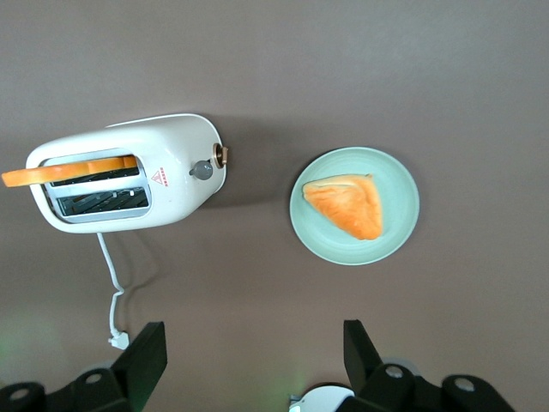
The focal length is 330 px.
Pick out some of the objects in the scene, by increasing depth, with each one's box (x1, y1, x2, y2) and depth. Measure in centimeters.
bread slice: [2, 155, 137, 187]; 33.8 cm
white toaster: [27, 114, 227, 233]; 39.7 cm
bread slice: [303, 174, 383, 240]; 50.6 cm
light green plate: [290, 147, 419, 265]; 51.9 cm

